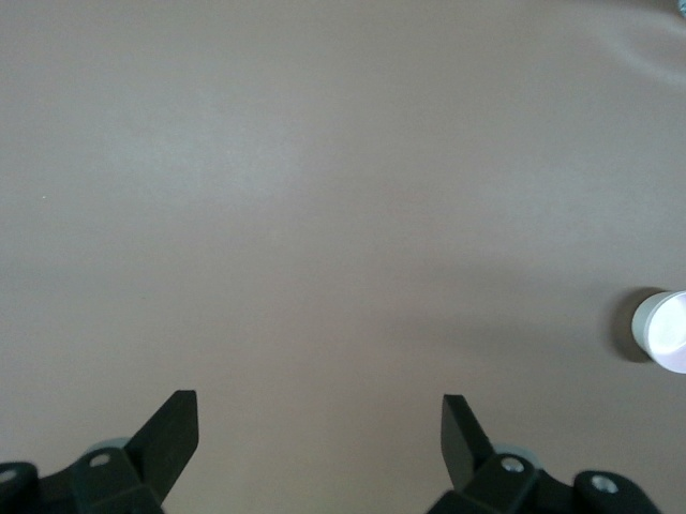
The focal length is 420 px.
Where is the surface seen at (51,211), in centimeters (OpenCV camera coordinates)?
(-44.0, -7.5, 61.5)

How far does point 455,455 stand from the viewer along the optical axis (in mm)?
134

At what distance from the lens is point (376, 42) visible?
587 mm

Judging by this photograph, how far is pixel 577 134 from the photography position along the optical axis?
0.598m

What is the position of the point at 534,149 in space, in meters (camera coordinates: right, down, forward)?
(0.273, -0.163, 0.601)

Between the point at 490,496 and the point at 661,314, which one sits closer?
the point at 490,496

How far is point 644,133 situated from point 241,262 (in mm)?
619

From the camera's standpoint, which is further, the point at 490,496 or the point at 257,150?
the point at 257,150

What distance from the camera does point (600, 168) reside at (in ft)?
1.977

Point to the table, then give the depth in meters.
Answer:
(318,412), 0.641 meters

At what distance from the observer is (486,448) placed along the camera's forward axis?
11.5 centimetres

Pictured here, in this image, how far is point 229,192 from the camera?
2.004 ft

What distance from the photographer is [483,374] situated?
2.074ft

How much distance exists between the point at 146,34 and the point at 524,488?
0.701 m

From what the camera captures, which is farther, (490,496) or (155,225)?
(155,225)

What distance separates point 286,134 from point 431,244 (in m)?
0.266

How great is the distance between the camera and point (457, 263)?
61.8 centimetres

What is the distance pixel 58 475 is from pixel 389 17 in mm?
638
